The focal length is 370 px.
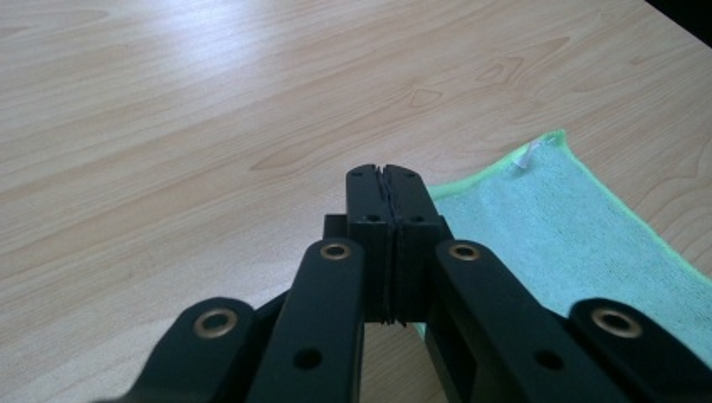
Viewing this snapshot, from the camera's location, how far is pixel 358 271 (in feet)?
0.238

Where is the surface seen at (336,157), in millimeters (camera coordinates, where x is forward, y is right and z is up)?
(237, -13, 29)

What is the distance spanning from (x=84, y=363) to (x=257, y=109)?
16.8cm

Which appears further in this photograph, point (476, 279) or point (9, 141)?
point (9, 141)

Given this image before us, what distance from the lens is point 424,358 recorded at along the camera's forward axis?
0.613 feet

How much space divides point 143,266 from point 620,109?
374 millimetres

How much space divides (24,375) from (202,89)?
0.590 feet

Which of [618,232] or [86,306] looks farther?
[618,232]

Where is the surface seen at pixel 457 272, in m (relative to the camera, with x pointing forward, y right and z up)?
(0.072, 0.020, -0.014)

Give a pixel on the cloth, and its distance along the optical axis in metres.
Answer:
(580, 227), 0.241 metres

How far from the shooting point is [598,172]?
27.0 centimetres

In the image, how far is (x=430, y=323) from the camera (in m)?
0.087

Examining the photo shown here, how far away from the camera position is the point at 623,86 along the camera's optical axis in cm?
32.6

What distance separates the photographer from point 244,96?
24.9cm

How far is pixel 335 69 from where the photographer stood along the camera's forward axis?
10.85 inches

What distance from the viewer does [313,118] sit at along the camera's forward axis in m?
0.250

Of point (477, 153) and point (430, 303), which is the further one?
point (477, 153)
